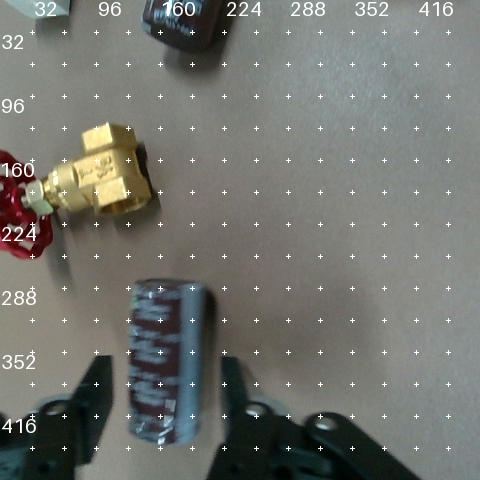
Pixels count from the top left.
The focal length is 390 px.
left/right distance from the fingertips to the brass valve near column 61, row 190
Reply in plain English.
4.5 cm to the left.
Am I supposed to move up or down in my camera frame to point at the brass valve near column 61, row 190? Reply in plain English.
Up in the wrist-cam view.
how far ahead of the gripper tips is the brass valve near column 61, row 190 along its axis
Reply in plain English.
1.1 cm ahead.
